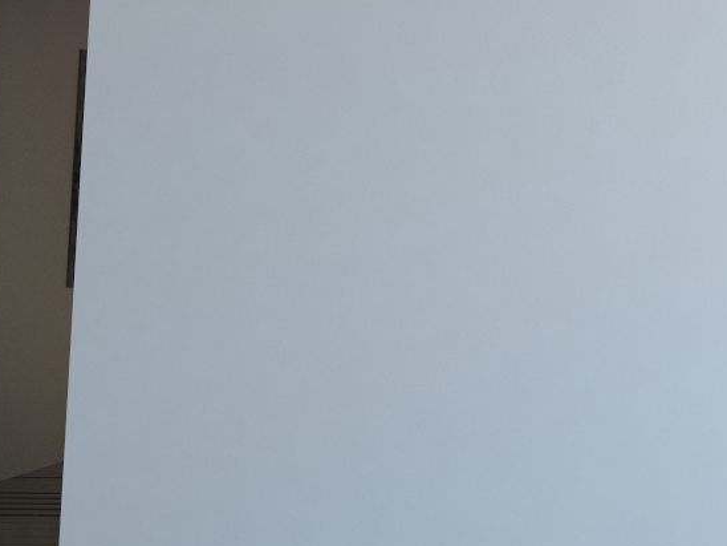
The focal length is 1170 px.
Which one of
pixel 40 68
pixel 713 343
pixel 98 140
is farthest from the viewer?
pixel 40 68

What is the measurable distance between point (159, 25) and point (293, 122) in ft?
0.84

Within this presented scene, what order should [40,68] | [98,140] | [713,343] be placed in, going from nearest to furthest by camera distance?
[713,343]
[98,140]
[40,68]

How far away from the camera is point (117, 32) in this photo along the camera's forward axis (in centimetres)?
198

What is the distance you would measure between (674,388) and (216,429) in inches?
28.9

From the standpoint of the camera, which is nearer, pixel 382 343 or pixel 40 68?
pixel 382 343

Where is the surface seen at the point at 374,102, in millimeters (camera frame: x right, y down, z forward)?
(21, -273, 1925)

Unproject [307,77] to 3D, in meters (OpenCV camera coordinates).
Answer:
(-0.09, -0.31, 1.94)

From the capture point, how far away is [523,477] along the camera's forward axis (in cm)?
187

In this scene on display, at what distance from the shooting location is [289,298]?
1931 mm

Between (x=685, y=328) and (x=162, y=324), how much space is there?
2.73 ft

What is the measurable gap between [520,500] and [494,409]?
0.15m

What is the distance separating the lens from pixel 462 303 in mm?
1895

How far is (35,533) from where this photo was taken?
14.2 feet

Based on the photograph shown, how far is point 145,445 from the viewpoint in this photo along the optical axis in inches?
76.8

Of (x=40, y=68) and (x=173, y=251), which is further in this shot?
(x=40, y=68)

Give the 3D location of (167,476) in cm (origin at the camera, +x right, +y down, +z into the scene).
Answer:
(-30, 32, 194)

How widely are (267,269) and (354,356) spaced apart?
196 mm

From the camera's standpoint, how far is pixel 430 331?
1.90 metres

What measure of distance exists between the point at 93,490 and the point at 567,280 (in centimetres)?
81

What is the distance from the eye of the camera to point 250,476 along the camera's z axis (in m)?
1.93

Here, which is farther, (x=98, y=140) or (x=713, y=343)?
(x=98, y=140)

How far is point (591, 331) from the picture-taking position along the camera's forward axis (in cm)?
187
